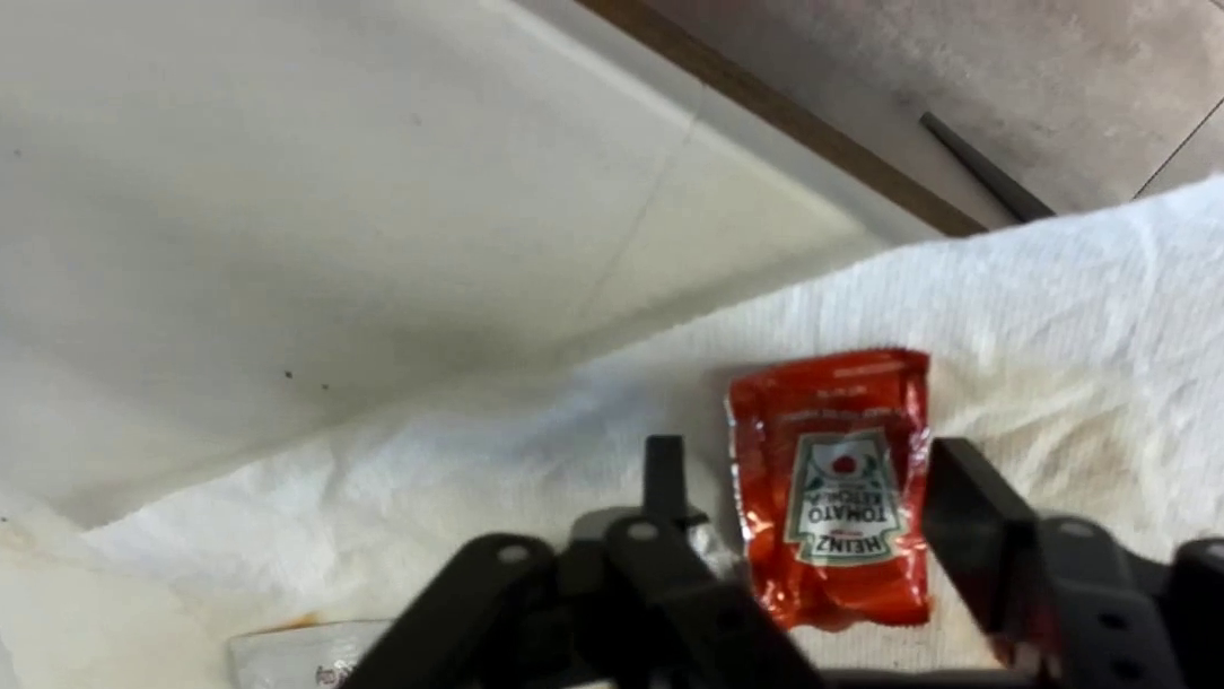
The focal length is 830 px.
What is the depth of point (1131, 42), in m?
0.874
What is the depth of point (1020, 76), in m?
0.898
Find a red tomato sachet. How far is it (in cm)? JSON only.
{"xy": [829, 413], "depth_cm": 16.3}
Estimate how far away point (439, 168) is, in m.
0.152
